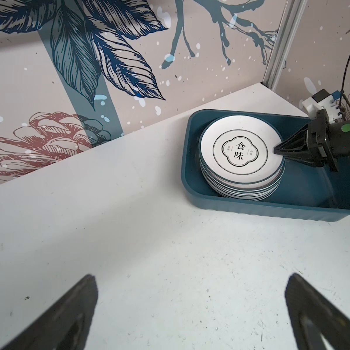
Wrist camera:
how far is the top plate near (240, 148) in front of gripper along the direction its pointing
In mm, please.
356 mm from the fingertips.
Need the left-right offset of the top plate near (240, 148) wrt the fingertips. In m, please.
Approximately 0.119 m right.
